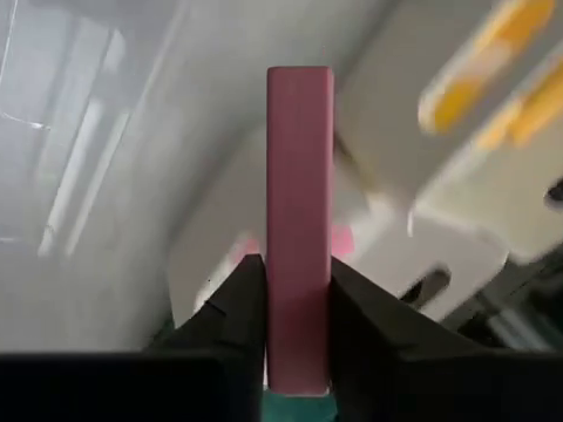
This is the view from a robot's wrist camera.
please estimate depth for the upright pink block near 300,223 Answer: 8.4 cm
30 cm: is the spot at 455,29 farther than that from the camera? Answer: no
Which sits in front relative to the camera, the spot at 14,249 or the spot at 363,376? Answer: the spot at 363,376
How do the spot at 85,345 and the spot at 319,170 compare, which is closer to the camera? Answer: the spot at 319,170
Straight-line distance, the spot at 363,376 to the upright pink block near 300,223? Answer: 3.2 cm
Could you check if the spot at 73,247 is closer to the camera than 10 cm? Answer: no
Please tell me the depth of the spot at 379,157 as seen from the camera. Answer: 17.5 cm
